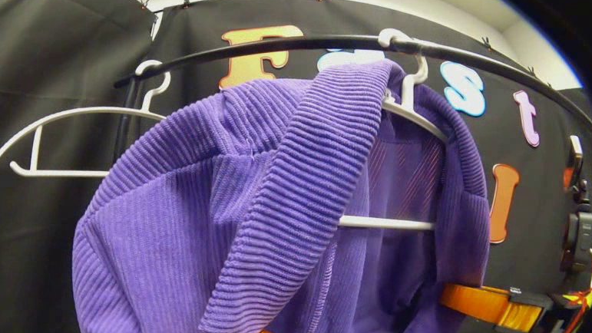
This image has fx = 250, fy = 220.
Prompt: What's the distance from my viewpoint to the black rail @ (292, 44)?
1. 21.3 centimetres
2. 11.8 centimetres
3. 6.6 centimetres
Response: 1

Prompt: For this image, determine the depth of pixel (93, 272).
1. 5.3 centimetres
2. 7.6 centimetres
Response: 2

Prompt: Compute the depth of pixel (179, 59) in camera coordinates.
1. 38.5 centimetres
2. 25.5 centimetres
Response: 2

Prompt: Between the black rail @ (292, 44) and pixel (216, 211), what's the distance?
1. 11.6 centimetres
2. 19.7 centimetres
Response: 2

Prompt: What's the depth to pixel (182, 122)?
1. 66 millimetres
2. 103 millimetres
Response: 2

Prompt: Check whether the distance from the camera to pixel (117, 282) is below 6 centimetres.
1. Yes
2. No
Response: 2

